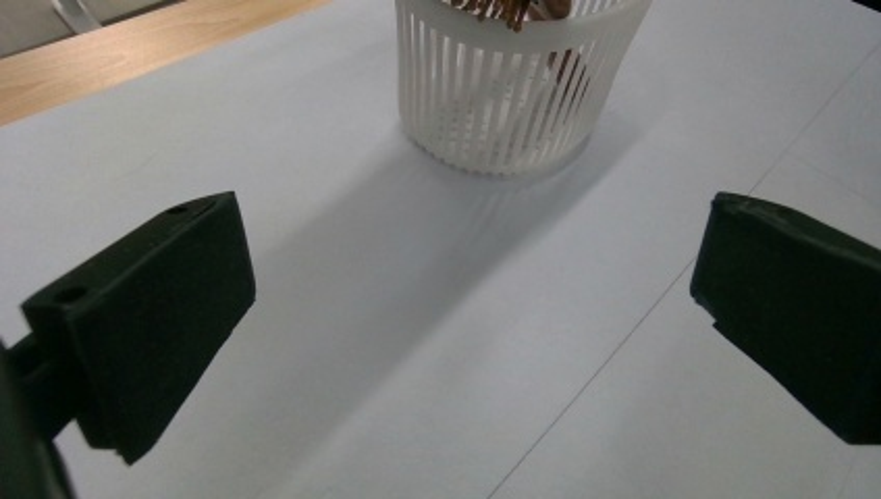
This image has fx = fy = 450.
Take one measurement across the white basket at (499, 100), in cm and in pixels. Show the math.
Physical span ~ 10.5 cm
Edges: (399, 87), (609, 87)
Apparent span = 609 - 399 = 210 px
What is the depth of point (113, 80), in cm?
29.4
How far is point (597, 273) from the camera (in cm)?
21.9
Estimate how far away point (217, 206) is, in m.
0.077
